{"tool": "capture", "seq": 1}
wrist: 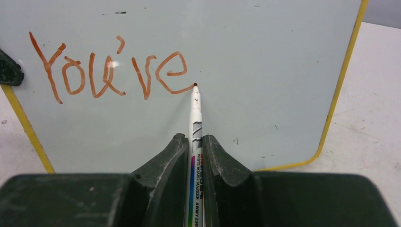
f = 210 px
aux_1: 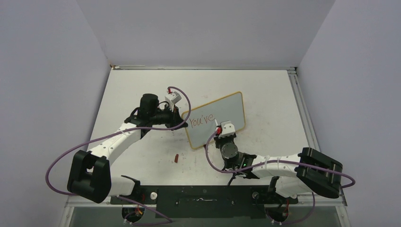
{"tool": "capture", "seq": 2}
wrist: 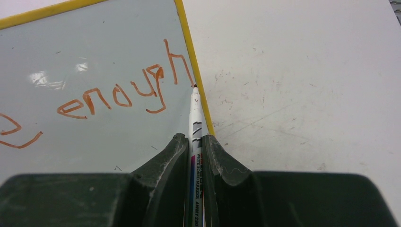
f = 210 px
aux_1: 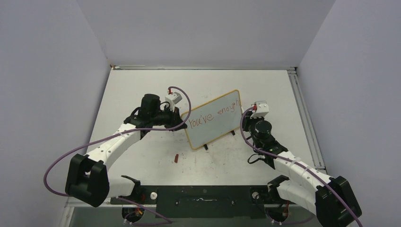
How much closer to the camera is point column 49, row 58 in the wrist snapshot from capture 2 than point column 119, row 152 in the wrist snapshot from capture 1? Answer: 4.6 cm
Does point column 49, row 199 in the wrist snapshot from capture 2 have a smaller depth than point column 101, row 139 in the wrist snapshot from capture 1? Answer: yes
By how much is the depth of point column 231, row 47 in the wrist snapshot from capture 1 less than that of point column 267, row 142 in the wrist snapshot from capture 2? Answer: 12.7 cm
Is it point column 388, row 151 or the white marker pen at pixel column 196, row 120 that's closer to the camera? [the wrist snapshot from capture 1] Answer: the white marker pen at pixel column 196, row 120
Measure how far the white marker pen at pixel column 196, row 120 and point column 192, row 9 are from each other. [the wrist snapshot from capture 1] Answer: around 7.9 cm
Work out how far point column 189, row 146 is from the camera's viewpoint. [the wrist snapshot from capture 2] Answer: around 13.3 cm
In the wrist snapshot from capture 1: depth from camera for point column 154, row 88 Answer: around 16.9 cm
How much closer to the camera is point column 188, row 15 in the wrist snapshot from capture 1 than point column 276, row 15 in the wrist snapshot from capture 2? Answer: 27.1 cm
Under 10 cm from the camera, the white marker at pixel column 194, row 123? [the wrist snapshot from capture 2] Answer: no
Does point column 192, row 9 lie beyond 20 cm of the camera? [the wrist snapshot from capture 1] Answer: no
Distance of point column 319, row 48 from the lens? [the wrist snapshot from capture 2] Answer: around 36.5 cm
